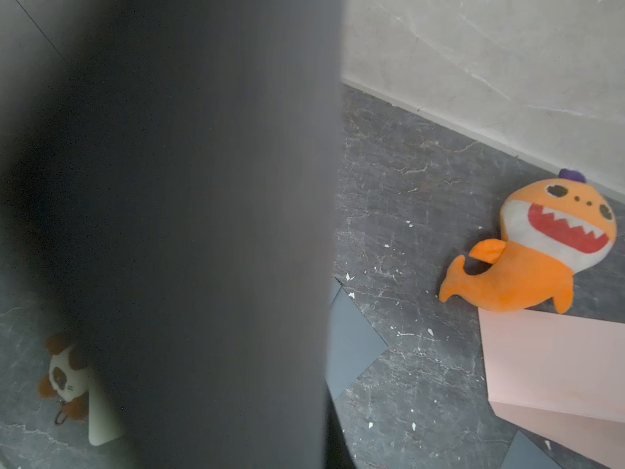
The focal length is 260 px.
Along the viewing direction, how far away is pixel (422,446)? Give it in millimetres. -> 298mm
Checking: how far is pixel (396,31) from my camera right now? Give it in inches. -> 17.4in
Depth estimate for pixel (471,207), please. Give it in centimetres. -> 41.8cm
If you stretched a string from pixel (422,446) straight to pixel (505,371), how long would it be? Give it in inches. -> 5.4in
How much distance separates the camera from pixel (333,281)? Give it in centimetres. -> 36.9cm
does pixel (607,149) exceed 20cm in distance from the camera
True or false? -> True
